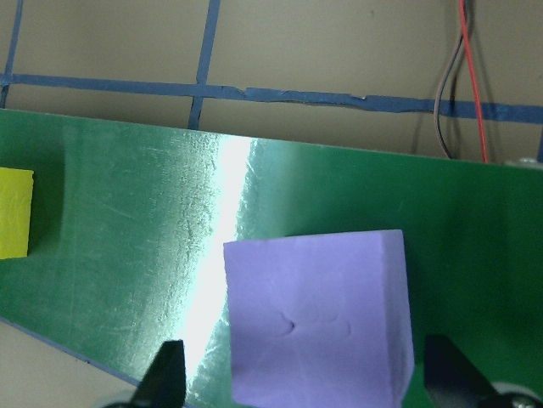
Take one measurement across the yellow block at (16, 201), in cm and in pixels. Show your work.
Physical size ≈ 5.9 cm
Edge pixels: (16, 169), (16, 257)
Size in pixels = 257 - 169 = 88 px
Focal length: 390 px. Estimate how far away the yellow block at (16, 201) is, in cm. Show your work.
Depth = focal length · physical size / size in pixels = 390 · 5.9 / 88 = 26.1 cm
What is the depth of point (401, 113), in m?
0.247
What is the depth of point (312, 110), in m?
0.270
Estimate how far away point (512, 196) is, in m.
0.157
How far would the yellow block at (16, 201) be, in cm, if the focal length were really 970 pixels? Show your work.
Depth = focal length · physical size / size in pixels = 970 · 5.9 / 88 = 65.0 cm
